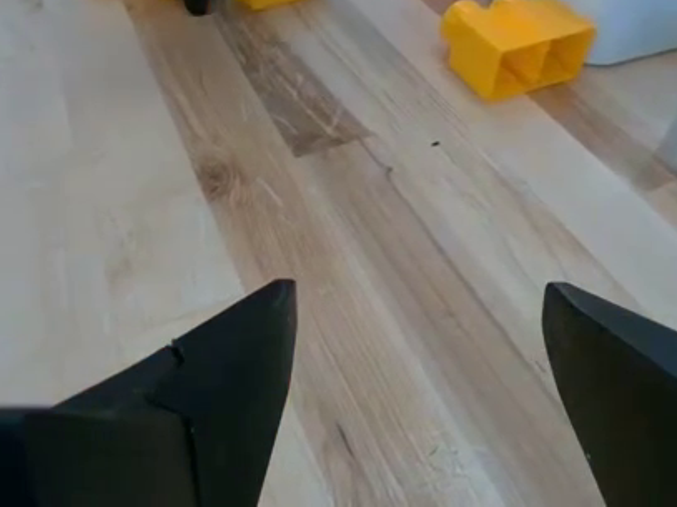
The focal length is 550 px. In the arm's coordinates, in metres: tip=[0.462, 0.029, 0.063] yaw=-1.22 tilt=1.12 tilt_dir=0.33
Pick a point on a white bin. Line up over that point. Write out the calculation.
White bin: at (649, 0)
Spot straight below the gripper: (399, 446)
Gap right in the picture ≈ 0.137 m
Gap up in the picture ≈ 0.213 m
Picture right, in the arm's axes = (cos(yaw), sin(yaw)) = (cos(-1.22), sin(-1.22)) = (0.344, -0.939)
Picture up, in the arm's axes = (-sin(yaw), cos(yaw)) = (0.939, 0.344)
Move = gap right × picture right + gap up × picture up = 0.137 × (0.344, -0.939) + 0.213 × (0.939, 0.344) = (0.247, -0.055) m
Goal = tip + move = (0.462, 0.029) + (0.247, -0.055) = (0.709, -0.026) m
Distance to move = √(0.247² + (-0.055)²) = 0.253 m
Lined up before moving (within 0.02 m)? 0.253 ≥ 0.02, so no
